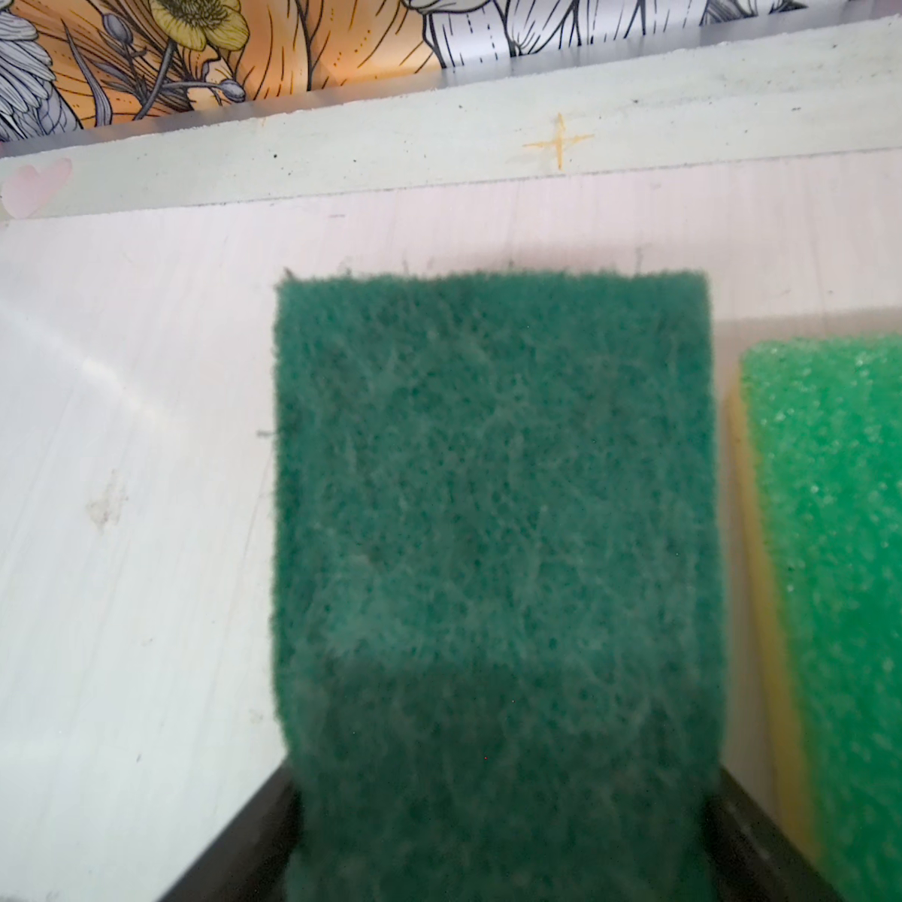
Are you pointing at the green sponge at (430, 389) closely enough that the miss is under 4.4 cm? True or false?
False.

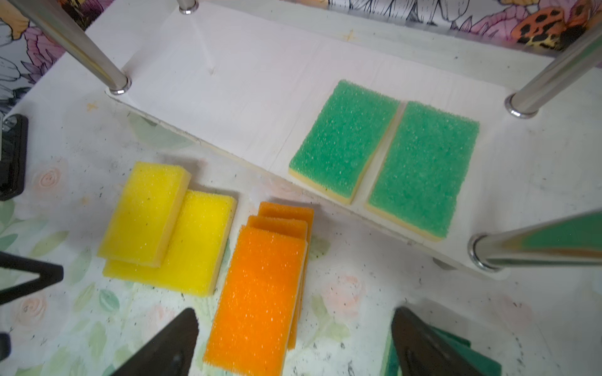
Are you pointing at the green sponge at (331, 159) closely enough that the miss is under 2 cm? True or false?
False.

